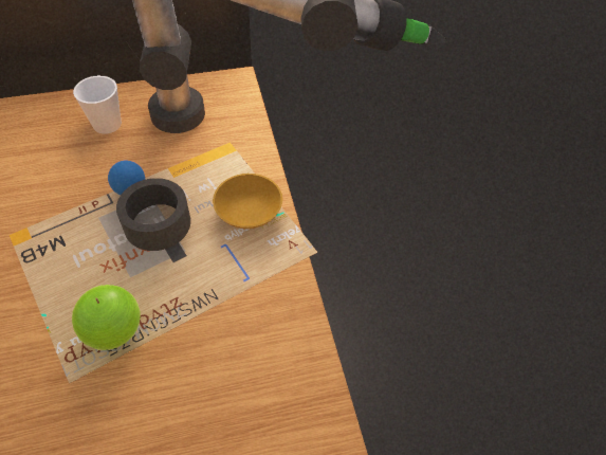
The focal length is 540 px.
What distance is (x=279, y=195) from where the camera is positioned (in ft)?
2.760

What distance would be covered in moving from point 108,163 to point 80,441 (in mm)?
457

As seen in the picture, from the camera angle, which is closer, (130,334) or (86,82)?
(130,334)

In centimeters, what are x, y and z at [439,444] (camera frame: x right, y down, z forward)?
(38.5, 61.4, 153.2)

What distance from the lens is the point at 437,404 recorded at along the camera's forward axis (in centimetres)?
160.0

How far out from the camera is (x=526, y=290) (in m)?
1.846

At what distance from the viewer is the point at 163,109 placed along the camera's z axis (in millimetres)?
940

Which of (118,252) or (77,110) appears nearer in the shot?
(118,252)

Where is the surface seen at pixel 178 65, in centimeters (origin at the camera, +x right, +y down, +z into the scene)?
(-19.6, -25.5, 84.6)

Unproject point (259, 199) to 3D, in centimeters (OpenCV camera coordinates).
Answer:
(-7.0, -4.5, 86.5)

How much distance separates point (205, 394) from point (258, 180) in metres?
0.345

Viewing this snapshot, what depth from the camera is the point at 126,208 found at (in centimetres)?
79.6

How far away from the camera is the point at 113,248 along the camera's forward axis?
805mm

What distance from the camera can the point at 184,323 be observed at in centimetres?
73.6

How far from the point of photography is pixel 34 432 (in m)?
0.643

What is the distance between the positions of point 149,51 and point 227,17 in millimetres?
293

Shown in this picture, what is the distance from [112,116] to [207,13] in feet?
0.976

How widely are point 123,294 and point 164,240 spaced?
129 mm

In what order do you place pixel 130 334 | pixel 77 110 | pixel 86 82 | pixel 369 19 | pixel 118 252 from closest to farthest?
pixel 130 334, pixel 369 19, pixel 118 252, pixel 86 82, pixel 77 110

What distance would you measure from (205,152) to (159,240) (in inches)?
8.24

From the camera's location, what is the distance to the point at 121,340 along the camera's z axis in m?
0.675

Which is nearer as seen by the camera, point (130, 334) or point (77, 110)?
point (130, 334)

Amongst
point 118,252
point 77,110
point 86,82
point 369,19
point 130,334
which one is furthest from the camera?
point 77,110
